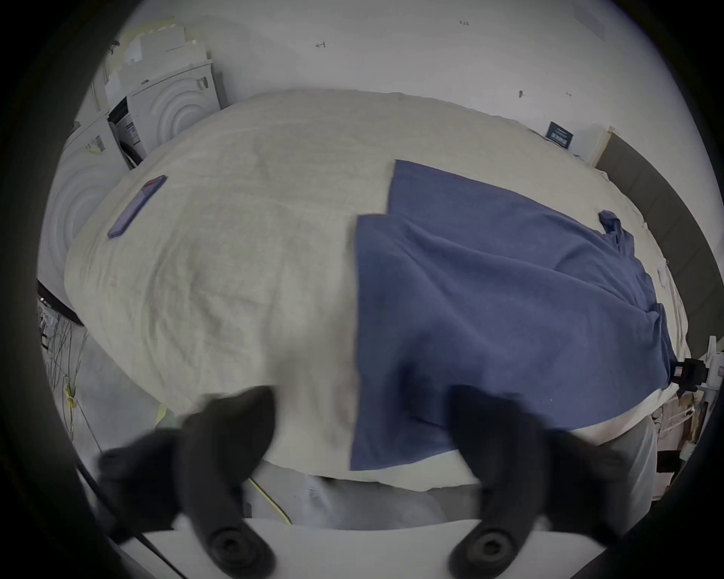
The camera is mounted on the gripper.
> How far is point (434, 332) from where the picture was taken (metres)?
Close to 0.136 m.
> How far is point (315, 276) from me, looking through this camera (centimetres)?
Maybe 16.2 cm.
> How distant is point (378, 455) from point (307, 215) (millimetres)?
About 208 mm, straight-line.
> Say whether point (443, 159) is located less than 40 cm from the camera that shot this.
yes
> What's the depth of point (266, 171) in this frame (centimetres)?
Depth: 24.5 cm.
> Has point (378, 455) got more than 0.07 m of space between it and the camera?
yes
